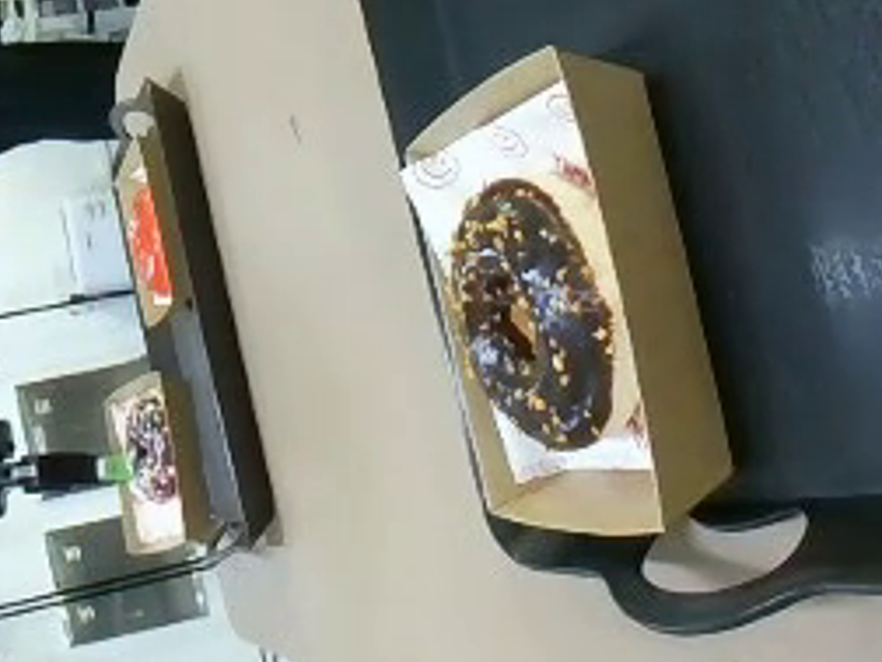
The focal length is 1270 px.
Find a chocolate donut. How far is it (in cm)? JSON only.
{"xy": [526, 292], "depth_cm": 41.1}
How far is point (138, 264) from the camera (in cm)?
110.1
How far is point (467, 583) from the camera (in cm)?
61.7
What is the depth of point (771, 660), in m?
0.376
